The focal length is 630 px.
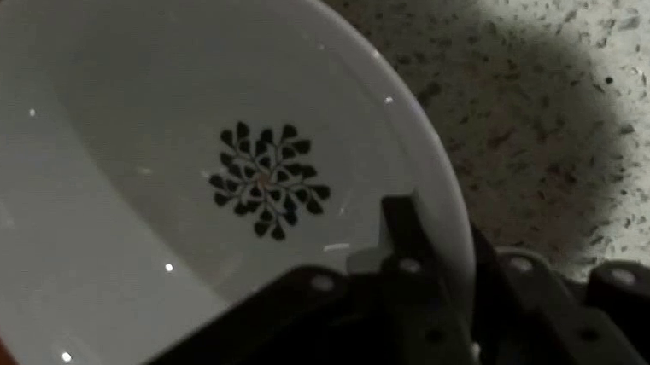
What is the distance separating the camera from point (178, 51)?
17.6 centimetres

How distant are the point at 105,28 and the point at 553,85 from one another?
0.422 feet

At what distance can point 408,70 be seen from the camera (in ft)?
0.644

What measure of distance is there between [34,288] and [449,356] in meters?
0.151

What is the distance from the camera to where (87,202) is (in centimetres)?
20.5

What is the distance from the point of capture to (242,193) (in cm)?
21.0

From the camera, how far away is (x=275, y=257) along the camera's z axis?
214 millimetres

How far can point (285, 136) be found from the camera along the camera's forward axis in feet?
0.649

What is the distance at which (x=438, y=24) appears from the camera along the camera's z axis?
19.0 cm

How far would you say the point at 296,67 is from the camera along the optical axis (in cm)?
17.2

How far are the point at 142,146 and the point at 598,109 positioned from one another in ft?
0.467

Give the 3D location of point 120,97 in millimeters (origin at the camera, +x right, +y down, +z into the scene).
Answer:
(-63, -26, 191)

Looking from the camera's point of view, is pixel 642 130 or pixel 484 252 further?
pixel 642 130

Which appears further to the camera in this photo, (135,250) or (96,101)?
(135,250)

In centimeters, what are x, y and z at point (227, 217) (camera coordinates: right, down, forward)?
(-3.4, 1.2, 21.4)

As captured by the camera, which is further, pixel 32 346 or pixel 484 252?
pixel 32 346

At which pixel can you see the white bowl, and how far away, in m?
[182, 151], 0.208 m

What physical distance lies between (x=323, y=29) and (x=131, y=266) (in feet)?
0.398
